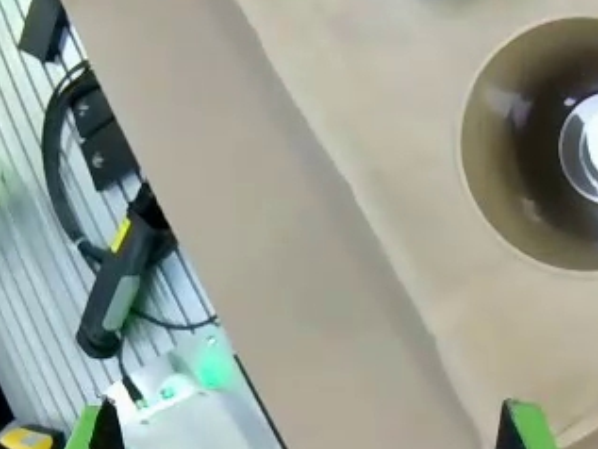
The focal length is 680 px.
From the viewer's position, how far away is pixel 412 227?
39.9 cm

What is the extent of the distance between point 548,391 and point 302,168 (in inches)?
8.26

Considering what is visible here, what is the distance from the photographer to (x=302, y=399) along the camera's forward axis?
0.467 metres

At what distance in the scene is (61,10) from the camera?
2.469 feet

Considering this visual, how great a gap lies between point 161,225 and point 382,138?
0.332 m

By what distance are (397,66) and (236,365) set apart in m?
0.379

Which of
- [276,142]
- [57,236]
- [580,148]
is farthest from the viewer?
[57,236]

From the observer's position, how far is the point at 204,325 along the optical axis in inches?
27.10

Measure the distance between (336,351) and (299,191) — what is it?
10.9 centimetres

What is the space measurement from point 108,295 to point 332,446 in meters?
0.333

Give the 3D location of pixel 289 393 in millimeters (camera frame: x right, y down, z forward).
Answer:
(-7, 118, 471)

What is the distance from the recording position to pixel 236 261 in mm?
483

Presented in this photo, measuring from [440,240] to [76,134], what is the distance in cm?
50.7

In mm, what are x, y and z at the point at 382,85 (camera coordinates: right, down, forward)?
(50, -84, 407)

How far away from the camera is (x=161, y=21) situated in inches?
19.69

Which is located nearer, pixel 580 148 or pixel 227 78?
pixel 580 148

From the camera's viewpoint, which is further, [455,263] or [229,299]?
[229,299]

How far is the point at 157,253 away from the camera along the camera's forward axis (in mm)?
697

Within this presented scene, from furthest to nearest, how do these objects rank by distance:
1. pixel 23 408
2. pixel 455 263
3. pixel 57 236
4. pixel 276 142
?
1. pixel 23 408
2. pixel 57 236
3. pixel 276 142
4. pixel 455 263

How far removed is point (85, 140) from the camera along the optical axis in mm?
733

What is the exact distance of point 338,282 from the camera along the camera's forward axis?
0.444 m

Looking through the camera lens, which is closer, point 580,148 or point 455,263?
point 580,148

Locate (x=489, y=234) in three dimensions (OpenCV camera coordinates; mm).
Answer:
(110, 6, 386)
